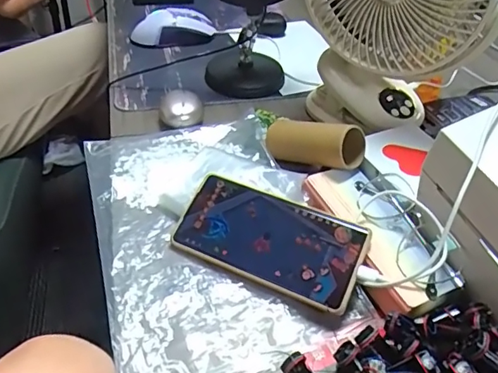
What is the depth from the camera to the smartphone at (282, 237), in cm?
42.4
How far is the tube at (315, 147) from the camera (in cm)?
50.6
